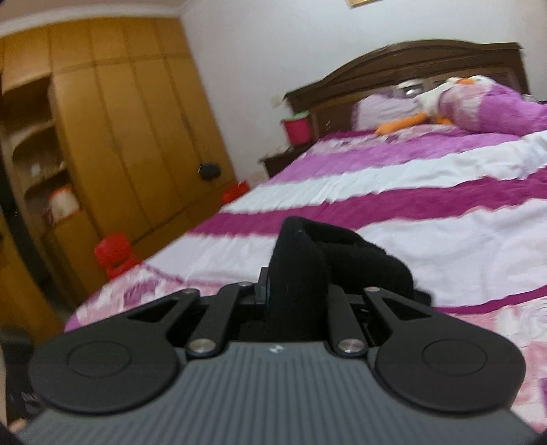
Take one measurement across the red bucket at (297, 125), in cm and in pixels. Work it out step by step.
Physical span ≈ 21.2 cm
Edge pixels: (286, 134), (310, 125)
Span in pixels = √((310 − 286)² + (134 − 125)²) = 26 px
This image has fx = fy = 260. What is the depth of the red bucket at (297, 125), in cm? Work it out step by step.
Depth = focal length × physical span ÷ span in pixels = 260 × 21.2 ÷ 26 = 212.0 cm
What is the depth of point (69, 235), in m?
1.38
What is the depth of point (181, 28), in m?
2.21
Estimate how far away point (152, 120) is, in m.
1.97
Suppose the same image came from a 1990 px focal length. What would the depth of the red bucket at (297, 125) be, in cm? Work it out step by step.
Depth = focal length × physical span ÷ span in pixels = 1990 × 21.2 ÷ 26 = 1622.6 cm
